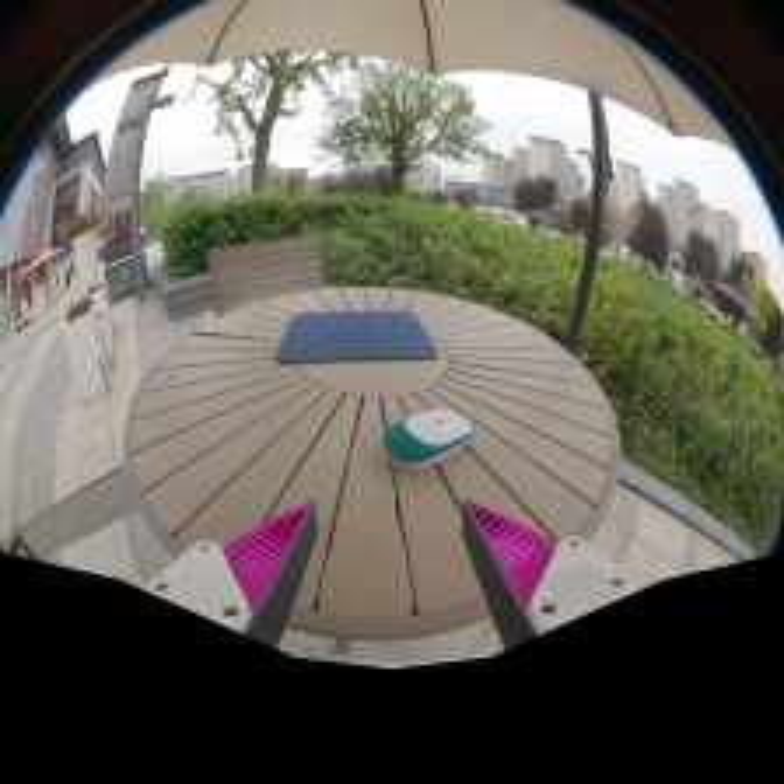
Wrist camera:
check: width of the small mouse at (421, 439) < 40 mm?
No
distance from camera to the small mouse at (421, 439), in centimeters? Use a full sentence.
The small mouse at (421, 439) lies at roughly 28.6 cm from the camera.
